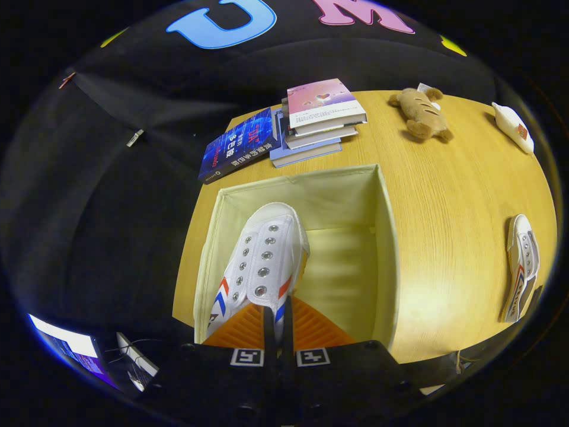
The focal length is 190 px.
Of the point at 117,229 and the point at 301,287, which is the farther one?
the point at 117,229

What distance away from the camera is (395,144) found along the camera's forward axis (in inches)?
13.73

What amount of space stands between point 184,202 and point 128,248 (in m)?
0.364

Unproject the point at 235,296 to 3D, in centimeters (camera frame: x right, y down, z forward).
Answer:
(-3.7, 7.1, 13.1)

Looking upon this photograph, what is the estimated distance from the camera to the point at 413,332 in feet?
0.660

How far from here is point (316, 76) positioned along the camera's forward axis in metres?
0.494

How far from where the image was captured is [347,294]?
27.4 centimetres

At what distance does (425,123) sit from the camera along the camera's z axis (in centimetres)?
28.0

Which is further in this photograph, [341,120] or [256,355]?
[341,120]

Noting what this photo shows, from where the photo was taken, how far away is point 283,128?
1.378 ft

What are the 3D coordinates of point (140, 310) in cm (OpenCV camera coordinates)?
(-58.9, 44.7, 53.3)

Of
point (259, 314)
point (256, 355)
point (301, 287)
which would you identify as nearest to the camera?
point (256, 355)

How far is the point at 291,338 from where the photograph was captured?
0.080 meters

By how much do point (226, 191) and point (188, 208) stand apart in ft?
2.421

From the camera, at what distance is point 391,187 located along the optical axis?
31.7 cm

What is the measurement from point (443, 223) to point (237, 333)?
34.7cm

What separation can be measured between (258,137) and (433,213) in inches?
15.99
